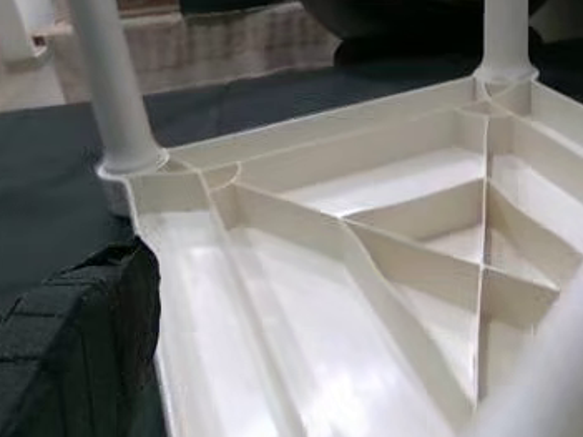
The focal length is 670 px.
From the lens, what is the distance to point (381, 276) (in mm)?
349

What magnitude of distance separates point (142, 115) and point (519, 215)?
27.7 cm

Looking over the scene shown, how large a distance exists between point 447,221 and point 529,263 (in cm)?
6.0

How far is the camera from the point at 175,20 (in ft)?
3.522

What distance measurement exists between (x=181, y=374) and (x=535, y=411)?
0.164 metres

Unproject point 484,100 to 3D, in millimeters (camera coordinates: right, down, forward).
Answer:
(151, -92, 526)

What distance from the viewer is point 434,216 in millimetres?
405

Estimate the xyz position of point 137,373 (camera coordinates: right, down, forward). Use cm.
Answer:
(-2.1, 2.1, 9.5)

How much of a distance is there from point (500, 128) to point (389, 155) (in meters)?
0.084

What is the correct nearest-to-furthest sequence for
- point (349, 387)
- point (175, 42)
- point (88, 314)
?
point (88, 314)
point (349, 387)
point (175, 42)

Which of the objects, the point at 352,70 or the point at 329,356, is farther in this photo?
the point at 352,70

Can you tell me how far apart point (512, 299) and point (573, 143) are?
193 millimetres

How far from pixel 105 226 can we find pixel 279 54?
2.066 ft

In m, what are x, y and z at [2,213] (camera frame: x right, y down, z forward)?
(-0.230, -0.004, 0.552)

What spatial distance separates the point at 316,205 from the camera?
1.524ft

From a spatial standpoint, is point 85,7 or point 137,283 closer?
point 137,283

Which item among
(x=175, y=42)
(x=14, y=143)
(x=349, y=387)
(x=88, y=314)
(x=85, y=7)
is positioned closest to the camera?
(x=88, y=314)

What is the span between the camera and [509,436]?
20.2 centimetres

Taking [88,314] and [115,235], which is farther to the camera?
[115,235]

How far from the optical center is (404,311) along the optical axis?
314 mm

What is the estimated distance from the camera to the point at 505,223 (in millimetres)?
386

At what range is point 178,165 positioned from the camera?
507 millimetres

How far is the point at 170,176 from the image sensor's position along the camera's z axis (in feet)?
1.603
